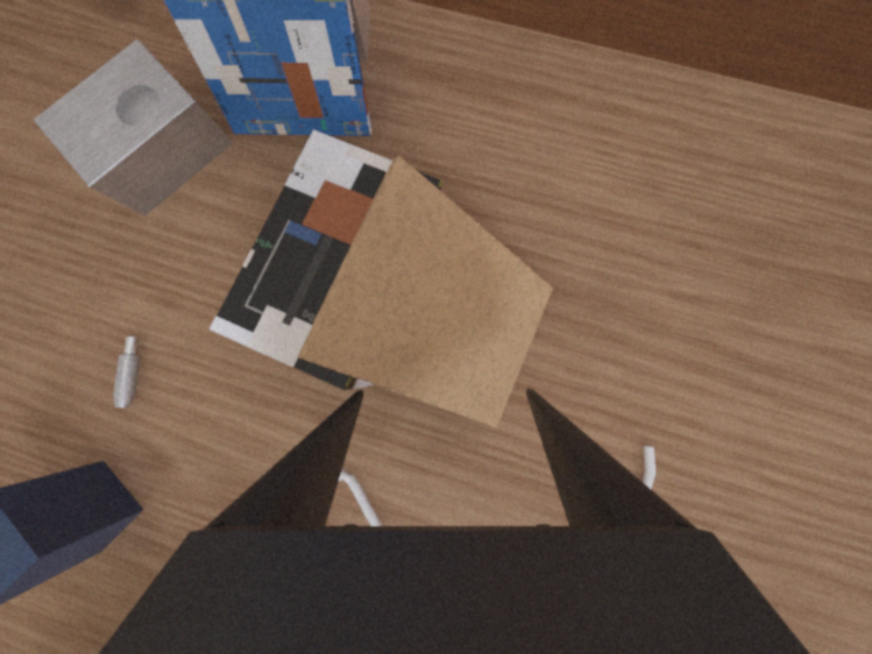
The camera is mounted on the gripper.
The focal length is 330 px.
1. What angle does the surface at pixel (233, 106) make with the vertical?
23°.
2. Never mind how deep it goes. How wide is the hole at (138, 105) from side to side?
1.0 inches.
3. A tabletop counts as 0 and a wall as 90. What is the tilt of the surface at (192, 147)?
90°.
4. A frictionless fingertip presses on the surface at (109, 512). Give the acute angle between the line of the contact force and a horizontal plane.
0°.
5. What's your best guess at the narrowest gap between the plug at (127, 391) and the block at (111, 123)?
3.0 inches.
